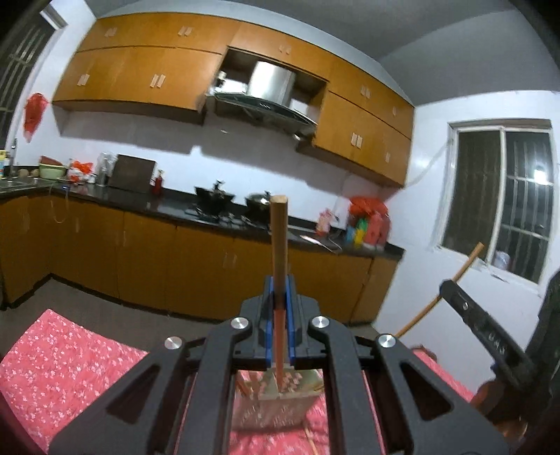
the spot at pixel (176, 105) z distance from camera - 1210 mm
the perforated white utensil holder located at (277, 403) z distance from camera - 228 mm
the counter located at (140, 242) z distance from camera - 1151 mm
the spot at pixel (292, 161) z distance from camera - 1906 mm
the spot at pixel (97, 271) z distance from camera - 1078 mm
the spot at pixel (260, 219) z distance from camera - 1611 mm
